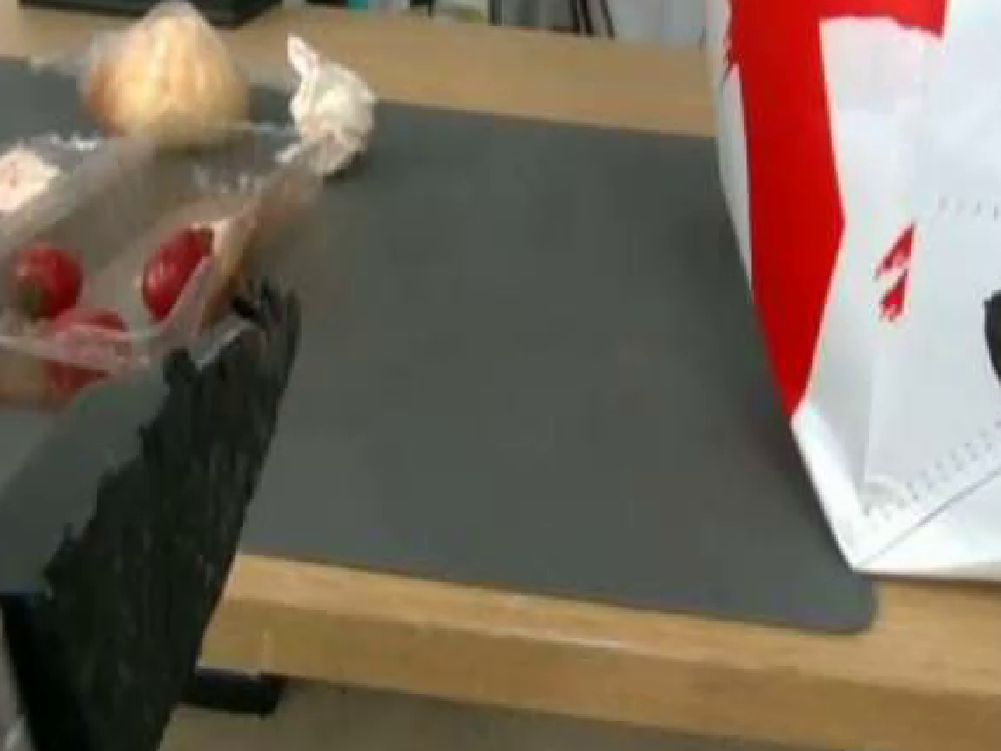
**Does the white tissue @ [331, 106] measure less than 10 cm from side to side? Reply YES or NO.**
YES.

